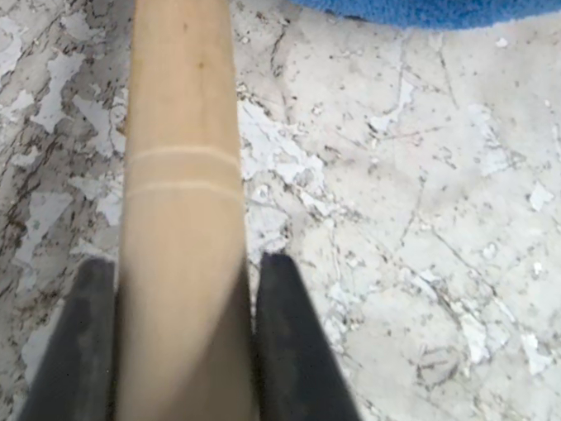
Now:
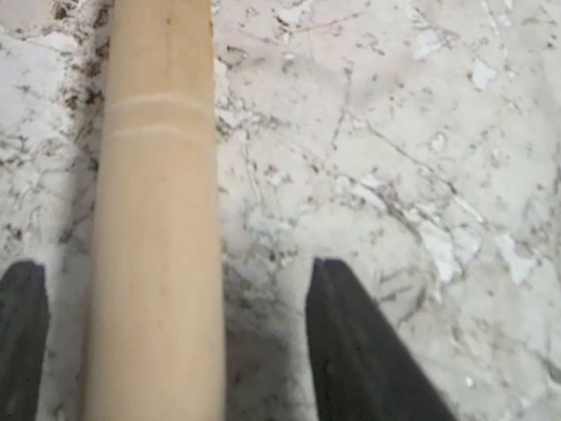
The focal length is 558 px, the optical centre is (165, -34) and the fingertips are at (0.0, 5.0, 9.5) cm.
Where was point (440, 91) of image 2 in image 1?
[499, 207]
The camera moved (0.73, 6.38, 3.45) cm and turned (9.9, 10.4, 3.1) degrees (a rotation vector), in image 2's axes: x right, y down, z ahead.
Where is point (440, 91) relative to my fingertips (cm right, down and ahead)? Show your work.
Match in image 1: (499, 207)
Lens distortion: small
Without the rotation = (499, 207) rotated by (-9.9, -10.4, -3.1) degrees = (410, 286)
Parallax in y = 286 - 91 = 195 px
Pixels from centre = 286 - (-34) = 320 px
Depth = (focal length * move down - pixels from centre * move ahead) / parallax = (558 * 6.38 - 320 * 3.45) / 195 = (3560.04 - 1104) / 195 = 2456.04 / 195 = 12.6 cm
Right of the camera ≈ 6.2 cm
Down from the camera ≈ 2.6 cm
From the fingertips = (right, down, depth) - fingertips = (6.2, 2.6, 12.6) - (0.0, 5.0, 9.5) = (6.2, -2.4, 3.1) cm
Between the fingers? no
